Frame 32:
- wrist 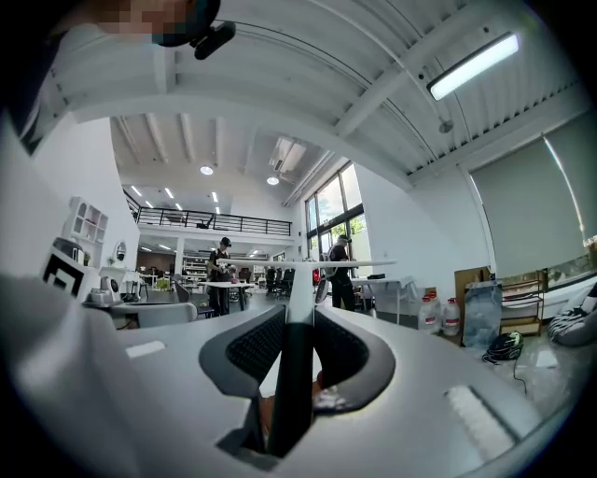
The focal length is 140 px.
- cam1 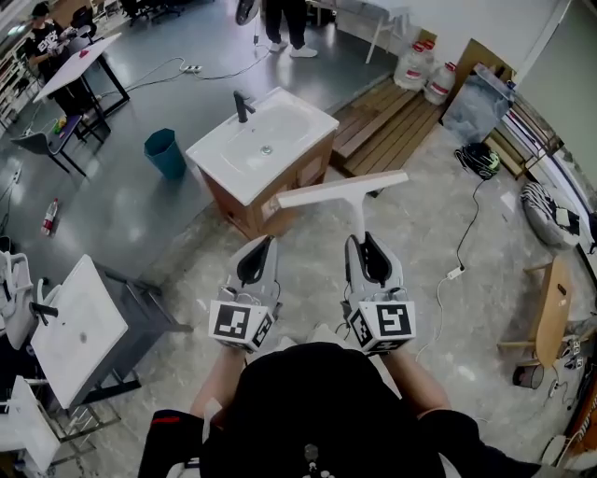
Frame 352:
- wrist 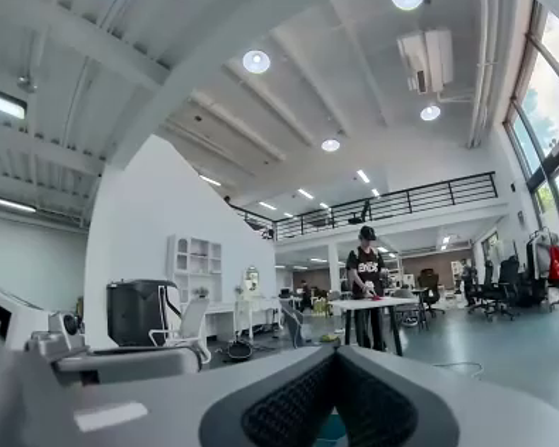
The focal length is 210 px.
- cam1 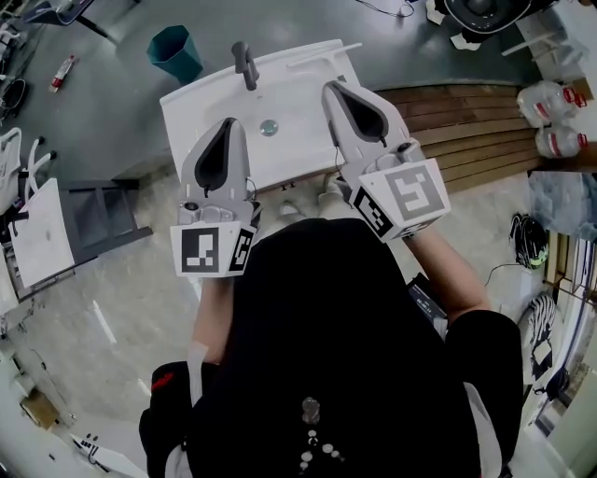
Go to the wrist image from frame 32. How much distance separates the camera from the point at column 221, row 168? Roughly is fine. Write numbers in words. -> five hundred eighty-six centimetres
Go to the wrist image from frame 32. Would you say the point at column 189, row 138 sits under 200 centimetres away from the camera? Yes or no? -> no
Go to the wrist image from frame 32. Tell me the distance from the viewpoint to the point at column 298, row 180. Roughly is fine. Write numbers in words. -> six hundred fourteen centimetres
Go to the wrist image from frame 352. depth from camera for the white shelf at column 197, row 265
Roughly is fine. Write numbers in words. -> three hundred seventy-two centimetres
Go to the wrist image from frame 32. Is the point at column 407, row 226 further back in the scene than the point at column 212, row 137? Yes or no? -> no
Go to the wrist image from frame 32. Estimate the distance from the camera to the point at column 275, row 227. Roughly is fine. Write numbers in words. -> six hundred ninety-two centimetres
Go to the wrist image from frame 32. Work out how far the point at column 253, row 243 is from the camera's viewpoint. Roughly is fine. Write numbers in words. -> six hundred eighteen centimetres
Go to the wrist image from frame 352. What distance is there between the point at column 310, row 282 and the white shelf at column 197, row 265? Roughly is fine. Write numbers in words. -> five hundred forty-one centimetres
